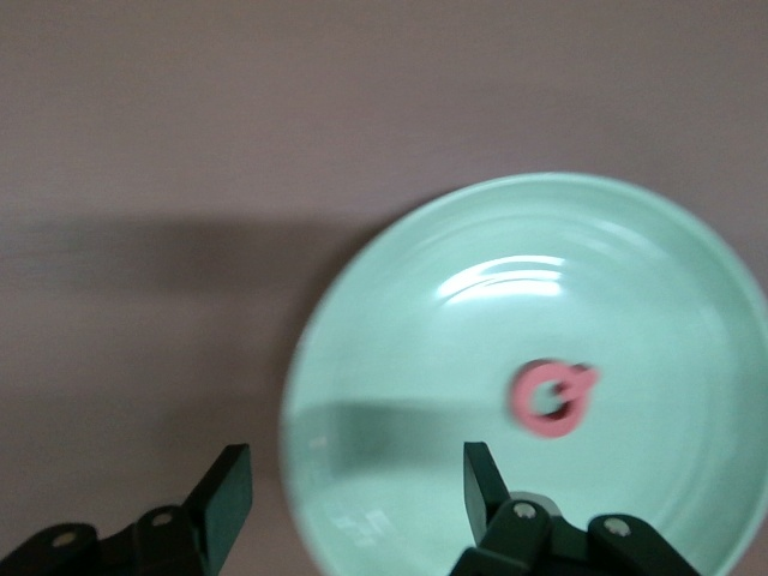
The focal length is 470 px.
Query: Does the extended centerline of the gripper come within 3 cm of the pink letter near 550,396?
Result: nope
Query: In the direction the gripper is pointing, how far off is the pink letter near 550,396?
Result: 3.3 cm
